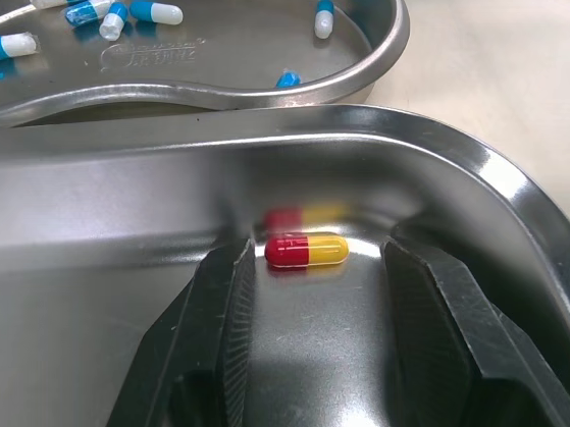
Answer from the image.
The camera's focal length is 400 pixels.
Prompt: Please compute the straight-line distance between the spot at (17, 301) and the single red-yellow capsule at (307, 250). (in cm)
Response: about 7.4 cm

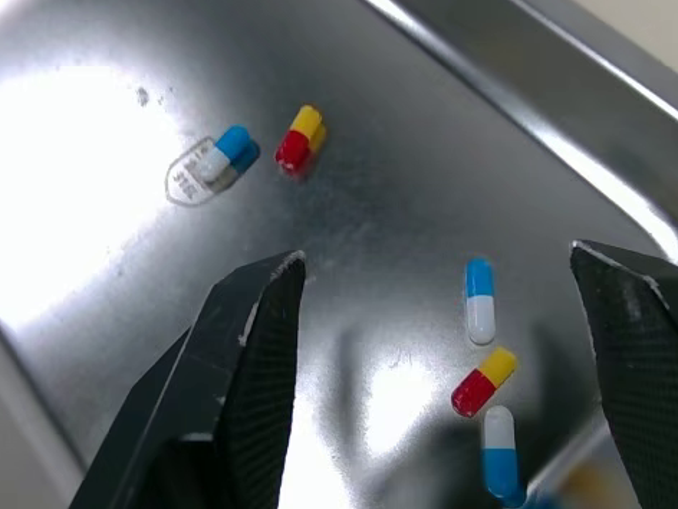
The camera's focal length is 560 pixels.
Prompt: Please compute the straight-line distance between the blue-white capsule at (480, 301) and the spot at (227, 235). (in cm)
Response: about 7.5 cm

